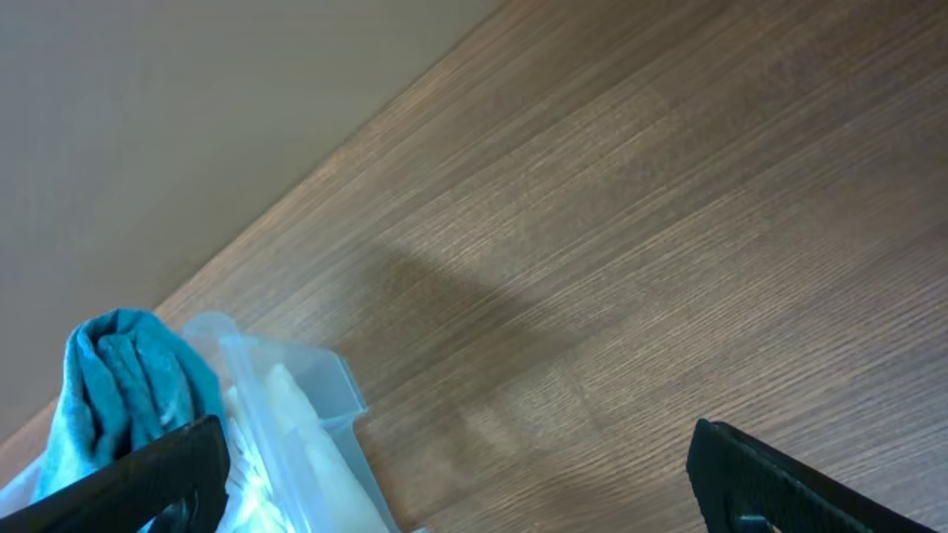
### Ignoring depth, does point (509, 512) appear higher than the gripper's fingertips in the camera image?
no

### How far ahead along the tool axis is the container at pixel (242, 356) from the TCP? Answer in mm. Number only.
178

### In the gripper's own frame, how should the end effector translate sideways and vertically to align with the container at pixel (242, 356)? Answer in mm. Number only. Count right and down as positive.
[-145, 107]

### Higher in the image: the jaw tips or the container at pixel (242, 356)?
the container at pixel (242, 356)

